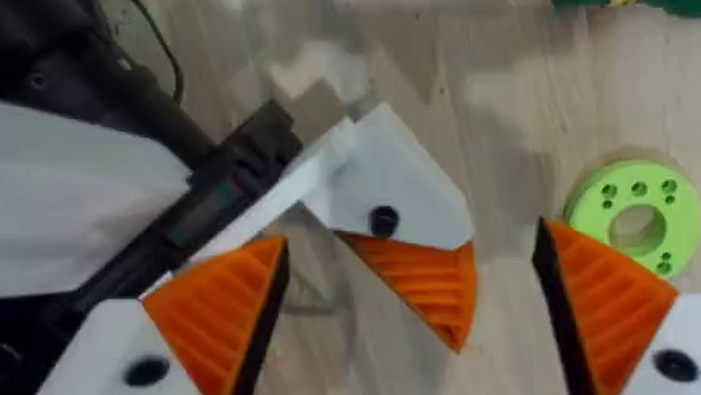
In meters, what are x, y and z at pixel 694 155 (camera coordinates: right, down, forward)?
(0.231, -0.028, 0.364)

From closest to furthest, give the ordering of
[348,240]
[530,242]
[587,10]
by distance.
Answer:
[348,240] → [587,10] → [530,242]

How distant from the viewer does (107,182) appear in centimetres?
15.8

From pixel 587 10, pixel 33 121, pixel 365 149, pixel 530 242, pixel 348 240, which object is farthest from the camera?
pixel 530 242

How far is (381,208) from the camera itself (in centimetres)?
19.5

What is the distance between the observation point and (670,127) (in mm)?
360

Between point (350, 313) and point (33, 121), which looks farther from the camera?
point (350, 313)

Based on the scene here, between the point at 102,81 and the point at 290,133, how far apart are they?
0.209 feet

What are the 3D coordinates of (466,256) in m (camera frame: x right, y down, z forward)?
(0.044, 0.022, 0.213)

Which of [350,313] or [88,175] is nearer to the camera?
[88,175]

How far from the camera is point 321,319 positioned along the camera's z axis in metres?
0.417

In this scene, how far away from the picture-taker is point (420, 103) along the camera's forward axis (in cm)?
36.7

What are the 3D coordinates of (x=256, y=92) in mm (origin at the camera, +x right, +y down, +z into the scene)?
(-60, -68, 373)

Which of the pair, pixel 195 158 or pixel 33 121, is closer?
pixel 33 121

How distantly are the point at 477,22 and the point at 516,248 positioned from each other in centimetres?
15.5

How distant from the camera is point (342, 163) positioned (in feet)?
0.603

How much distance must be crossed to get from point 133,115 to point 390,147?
0.285 ft

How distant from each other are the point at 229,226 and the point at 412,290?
7.4 centimetres

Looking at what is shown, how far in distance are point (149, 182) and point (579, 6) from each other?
286 millimetres

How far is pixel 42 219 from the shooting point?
0.154 metres

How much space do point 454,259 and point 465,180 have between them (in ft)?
0.579

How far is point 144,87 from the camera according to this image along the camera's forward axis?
8.04 inches

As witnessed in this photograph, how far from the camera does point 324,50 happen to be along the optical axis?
362 mm
